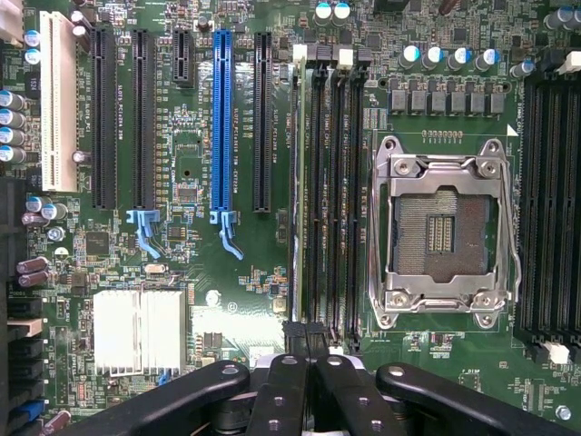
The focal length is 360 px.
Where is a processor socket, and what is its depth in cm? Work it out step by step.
Pixel: (442, 247)
Opposite edges: (444, 155), (444, 312)
Apparent size = 312 - 155 = 157 px
Actual size ≈ 8.3 cm
Depth = focal length × actual size / apparent size = 360 × 8.3 / 157 = 19.0 cm
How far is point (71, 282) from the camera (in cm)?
18.9
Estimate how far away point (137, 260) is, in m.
0.19
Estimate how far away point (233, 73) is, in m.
0.19
